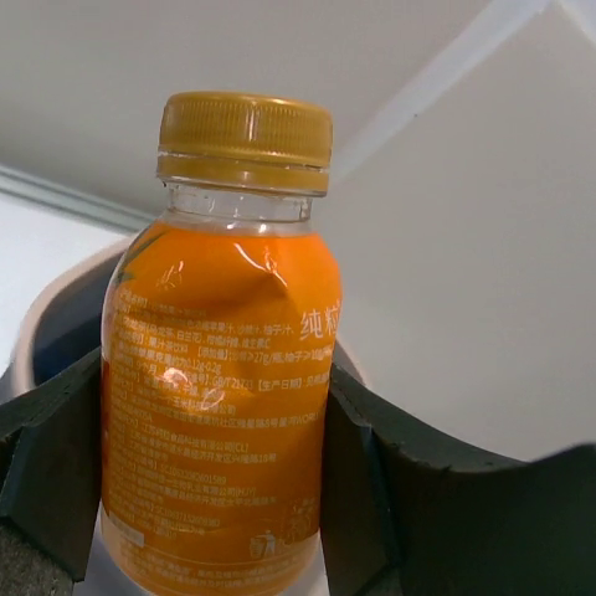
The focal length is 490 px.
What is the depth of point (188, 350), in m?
0.099
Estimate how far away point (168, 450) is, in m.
0.103
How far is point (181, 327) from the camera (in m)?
0.098
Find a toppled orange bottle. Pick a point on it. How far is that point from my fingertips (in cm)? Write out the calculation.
Where the fingertips would meet: pixel (210, 357), depth ≈ 14.9 cm
Toppled orange bottle: pixel (222, 309), depth ≈ 9.6 cm
Ahead = object depth - fingertip depth = 9.6 - 14.9 = -5.3 cm
Right of the fingertips ≈ 0.5 cm
Down from the fingertips ≈ -1.6 cm
Total distance = √(ahead² + right² + down²) = √((-5.3)² + 0.5² + (-1.6)²) = 5.6 cm
